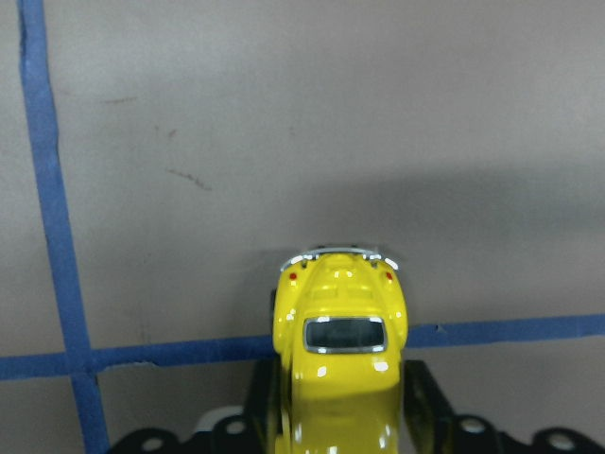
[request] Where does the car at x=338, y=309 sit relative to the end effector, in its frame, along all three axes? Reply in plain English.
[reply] 1 millimetre left, 32 millimetres up and 13 millimetres back in the hand's frame.
